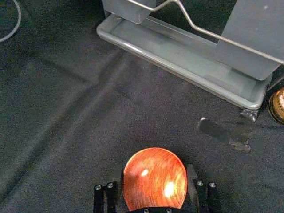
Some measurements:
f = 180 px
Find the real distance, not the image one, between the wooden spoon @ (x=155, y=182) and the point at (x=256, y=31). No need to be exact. Around 16 cm, point to point.
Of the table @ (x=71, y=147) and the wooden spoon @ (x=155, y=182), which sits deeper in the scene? The table is farther.
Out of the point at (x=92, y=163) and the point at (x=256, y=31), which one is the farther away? The point at (x=92, y=163) is farther.
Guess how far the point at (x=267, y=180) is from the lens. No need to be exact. Roughly 19 cm from the viewpoint.
